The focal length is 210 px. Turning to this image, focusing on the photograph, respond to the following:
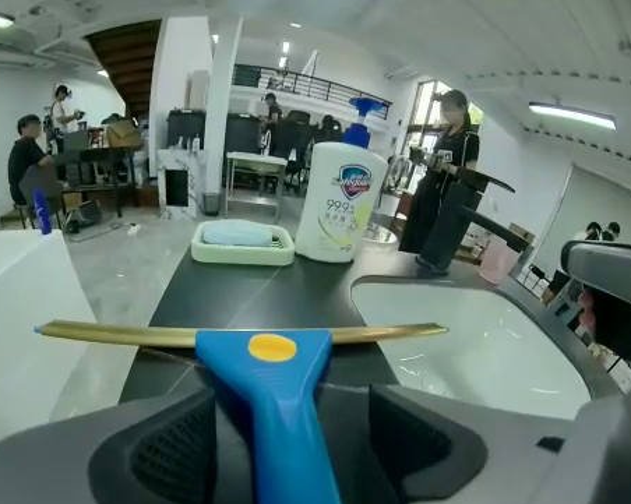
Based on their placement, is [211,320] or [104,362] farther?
[104,362]

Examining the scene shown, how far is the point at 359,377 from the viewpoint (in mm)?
140

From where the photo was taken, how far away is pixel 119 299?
1086mm

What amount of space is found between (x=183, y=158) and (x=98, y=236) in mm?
1321

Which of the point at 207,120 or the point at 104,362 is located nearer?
the point at 104,362

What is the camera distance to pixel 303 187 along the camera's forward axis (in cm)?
380.8

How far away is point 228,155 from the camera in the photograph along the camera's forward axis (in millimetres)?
2536

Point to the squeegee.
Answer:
[275,391]

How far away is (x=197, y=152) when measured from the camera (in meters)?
2.237

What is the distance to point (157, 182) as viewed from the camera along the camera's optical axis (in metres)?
2.728

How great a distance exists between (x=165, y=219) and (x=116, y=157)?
1.274 metres

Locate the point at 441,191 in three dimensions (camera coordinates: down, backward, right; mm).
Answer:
(-487, -1557, 982)

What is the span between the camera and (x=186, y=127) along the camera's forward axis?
2552 mm

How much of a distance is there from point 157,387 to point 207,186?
319.7 centimetres

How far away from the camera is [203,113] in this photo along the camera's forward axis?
2525 millimetres

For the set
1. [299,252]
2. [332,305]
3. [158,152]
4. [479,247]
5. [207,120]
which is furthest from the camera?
[479,247]

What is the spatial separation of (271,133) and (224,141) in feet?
2.539

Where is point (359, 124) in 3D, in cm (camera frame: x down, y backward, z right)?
(-15.3, -24.2, 5.4)
